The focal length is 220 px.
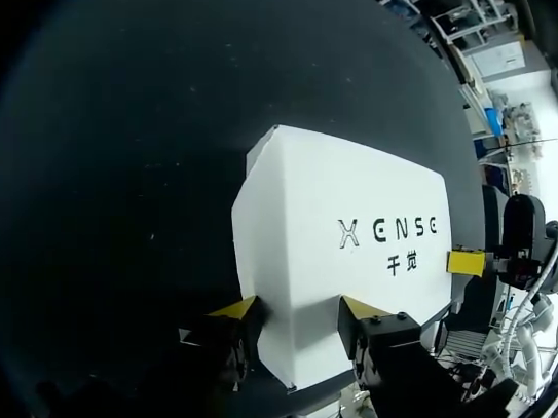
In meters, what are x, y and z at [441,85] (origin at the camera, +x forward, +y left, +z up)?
(0.358, -0.388, 0.320)

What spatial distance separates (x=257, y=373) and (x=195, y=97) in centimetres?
19.4

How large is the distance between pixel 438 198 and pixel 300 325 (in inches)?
7.24

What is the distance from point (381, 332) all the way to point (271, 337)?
6.5cm

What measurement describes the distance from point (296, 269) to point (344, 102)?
0.538 feet

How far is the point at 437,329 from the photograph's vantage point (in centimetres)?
105.4

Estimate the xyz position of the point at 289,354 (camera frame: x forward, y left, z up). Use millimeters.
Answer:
(95, -4, -76)

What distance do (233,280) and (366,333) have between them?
0.272 ft

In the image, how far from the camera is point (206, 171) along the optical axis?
12.4 cm

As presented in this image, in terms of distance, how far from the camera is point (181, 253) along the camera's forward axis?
113mm

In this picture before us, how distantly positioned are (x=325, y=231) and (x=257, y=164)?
5.0cm

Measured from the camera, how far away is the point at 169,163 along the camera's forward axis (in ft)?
0.38

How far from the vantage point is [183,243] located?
114 mm

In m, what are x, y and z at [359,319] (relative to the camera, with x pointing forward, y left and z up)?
(0.077, -0.033, -0.046)

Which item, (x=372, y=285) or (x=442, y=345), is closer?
(x=372, y=285)

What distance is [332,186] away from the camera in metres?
0.11

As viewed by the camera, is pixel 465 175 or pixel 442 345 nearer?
pixel 465 175

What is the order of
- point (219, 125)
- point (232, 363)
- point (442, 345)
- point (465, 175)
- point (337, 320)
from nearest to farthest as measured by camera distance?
1. point (232, 363)
2. point (337, 320)
3. point (219, 125)
4. point (465, 175)
5. point (442, 345)

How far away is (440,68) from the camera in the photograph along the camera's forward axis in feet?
1.32

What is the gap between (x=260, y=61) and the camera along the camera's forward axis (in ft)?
0.48

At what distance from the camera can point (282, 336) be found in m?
0.10

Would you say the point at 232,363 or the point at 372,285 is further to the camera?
the point at 372,285

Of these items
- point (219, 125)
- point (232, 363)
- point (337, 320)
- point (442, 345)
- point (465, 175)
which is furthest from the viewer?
point (442, 345)
